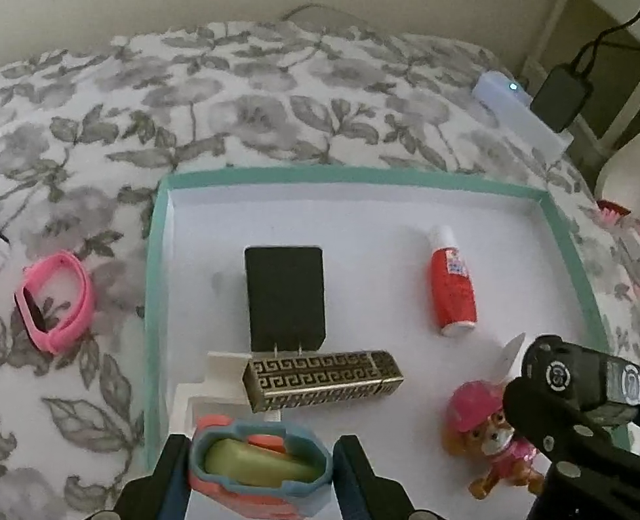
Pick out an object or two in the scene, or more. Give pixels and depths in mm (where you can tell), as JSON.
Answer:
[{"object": "pink watch band", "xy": [55, 303]}, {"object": "black charger", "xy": [284, 296], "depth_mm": 201}, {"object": "green insert", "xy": [258, 470], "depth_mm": 92}, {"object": "black toy car", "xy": [583, 381], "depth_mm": 126}, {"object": "teal-rimmed white tray", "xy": [157, 300], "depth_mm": 194}, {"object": "red bottle", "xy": [452, 286], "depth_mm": 232}]

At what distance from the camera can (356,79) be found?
14.57 inches

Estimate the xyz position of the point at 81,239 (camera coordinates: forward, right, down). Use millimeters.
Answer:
(234, -155, -20)

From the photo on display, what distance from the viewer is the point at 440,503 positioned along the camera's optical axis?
18.2cm

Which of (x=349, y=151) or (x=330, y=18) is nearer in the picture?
(x=349, y=151)

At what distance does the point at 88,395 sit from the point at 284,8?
0.480m

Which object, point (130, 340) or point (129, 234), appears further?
point (129, 234)

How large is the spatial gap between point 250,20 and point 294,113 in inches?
9.04

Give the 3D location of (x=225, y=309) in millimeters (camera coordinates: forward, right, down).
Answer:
(221, -53, 28)

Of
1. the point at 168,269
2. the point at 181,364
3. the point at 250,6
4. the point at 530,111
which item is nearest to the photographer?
the point at 181,364

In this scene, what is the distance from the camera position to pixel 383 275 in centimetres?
24.9

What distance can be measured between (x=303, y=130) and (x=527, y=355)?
0.782ft

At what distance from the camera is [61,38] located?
1.242 ft

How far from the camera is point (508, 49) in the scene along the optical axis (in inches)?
20.48

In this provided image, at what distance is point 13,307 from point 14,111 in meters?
0.240

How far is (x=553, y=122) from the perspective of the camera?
34.5cm

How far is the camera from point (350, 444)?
98 mm

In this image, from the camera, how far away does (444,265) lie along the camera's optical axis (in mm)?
240
